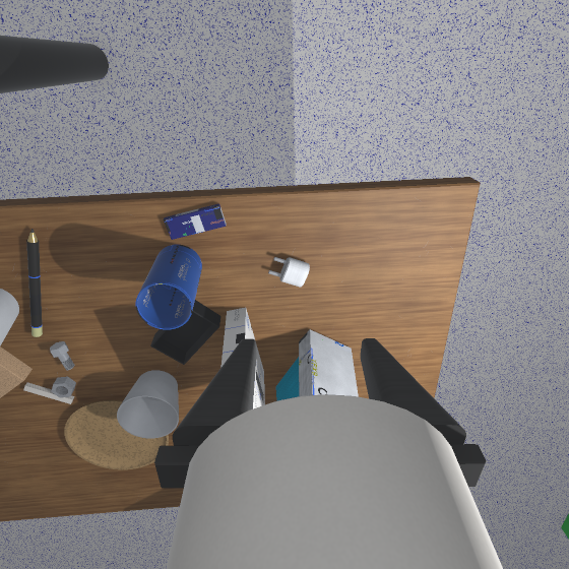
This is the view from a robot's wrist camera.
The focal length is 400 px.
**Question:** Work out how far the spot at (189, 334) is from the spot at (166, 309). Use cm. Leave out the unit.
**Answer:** 9.8

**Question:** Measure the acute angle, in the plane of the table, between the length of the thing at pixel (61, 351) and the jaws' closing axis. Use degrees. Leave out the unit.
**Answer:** 79

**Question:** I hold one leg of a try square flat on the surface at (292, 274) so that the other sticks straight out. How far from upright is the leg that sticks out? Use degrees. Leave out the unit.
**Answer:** 1

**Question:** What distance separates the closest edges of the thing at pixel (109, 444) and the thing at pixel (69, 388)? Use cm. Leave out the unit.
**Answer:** 2.5

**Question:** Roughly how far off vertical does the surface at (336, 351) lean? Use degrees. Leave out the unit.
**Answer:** 10

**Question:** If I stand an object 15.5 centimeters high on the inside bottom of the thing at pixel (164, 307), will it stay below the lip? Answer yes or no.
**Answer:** No.

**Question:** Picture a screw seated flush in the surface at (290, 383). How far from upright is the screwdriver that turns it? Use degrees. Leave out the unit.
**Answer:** 90

